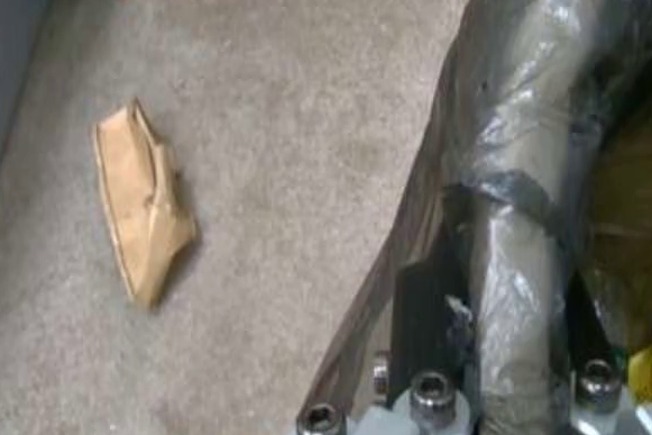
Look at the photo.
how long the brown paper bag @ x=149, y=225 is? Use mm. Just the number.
184
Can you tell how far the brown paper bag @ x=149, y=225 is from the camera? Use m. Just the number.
0.570
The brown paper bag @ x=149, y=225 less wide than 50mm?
No
